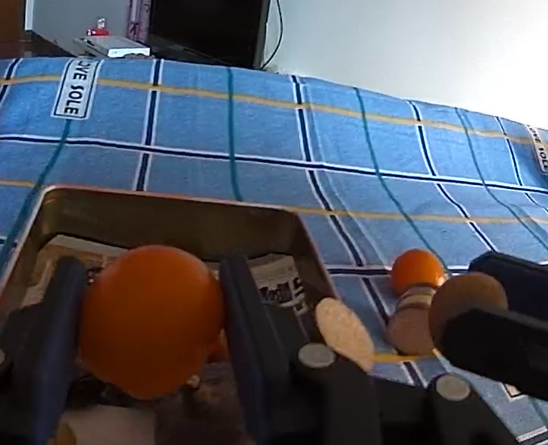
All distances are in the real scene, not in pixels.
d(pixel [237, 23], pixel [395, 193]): 145 cm
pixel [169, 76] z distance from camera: 45 cm
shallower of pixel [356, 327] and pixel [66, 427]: pixel [66, 427]
